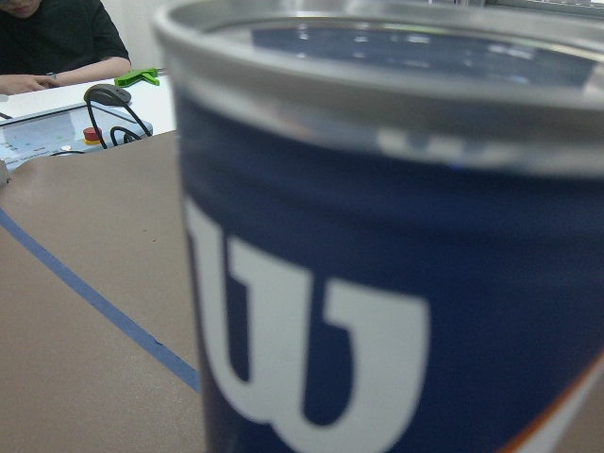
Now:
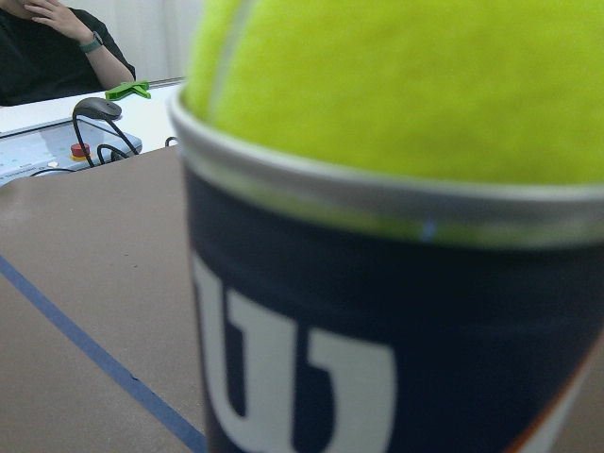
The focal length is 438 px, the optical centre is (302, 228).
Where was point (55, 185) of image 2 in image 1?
[71, 165]
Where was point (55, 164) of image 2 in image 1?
[68, 148]
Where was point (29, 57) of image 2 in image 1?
[38, 44]
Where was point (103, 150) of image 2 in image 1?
[116, 132]
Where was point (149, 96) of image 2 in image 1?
[158, 83]
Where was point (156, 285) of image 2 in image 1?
[175, 258]
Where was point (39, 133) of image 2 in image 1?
[50, 118]
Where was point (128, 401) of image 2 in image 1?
[154, 364]
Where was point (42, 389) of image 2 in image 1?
[70, 353]
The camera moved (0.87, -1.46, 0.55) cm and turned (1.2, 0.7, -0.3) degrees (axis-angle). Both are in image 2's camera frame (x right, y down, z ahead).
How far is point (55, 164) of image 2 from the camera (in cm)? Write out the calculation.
Match in image 1: (68, 148)
Lens distortion: small
Without the rotation = (68, 148) rotated by (-1.2, -0.7, 0.3) degrees = (62, 156)
Disparity in y = 156 - 164 = -8 px, too small to triangulate
Estimated depth ~ 71.2 cm
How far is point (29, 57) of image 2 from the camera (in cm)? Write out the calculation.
Match in image 1: (38, 44)
Lens distortion: small
Without the rotation = (38, 44) rotated by (-1.2, -0.7, 0.3) degrees = (34, 52)
Disparity in x = 34 - 29 = 5 px, too small to triangulate
Estimated depth ~ 129.4 cm
